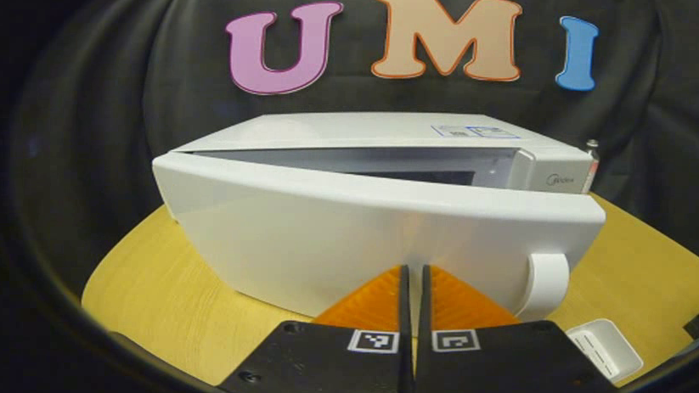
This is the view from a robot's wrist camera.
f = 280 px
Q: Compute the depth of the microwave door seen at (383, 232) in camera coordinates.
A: 0.146 metres from the camera.
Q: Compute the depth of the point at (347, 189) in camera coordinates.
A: 0.142 metres from the camera.
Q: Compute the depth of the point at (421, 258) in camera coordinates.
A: 0.151 metres from the camera.
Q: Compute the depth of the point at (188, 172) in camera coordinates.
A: 0.175 metres from the camera.
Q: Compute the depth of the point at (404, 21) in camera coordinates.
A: 0.475 metres from the camera.
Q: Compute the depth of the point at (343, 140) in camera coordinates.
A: 0.229 metres from the camera.
